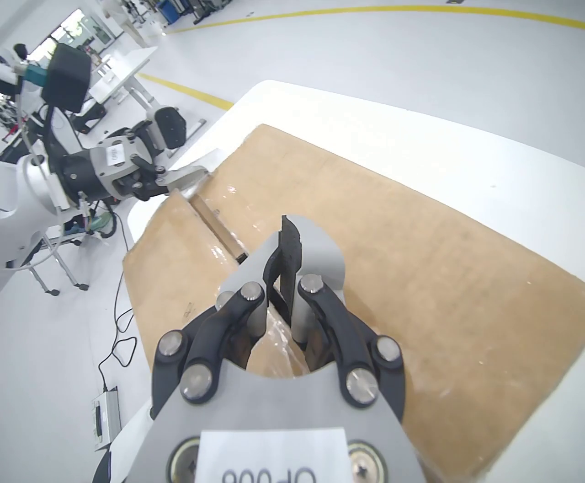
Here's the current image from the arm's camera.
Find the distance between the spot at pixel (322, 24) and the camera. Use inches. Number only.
77.3
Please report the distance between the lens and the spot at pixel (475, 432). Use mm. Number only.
83
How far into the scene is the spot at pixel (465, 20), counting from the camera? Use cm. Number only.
126.5
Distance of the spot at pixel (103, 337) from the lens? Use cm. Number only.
128.7
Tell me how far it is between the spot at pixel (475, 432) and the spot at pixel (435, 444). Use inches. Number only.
0.7
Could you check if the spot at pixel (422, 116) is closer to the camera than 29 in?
yep
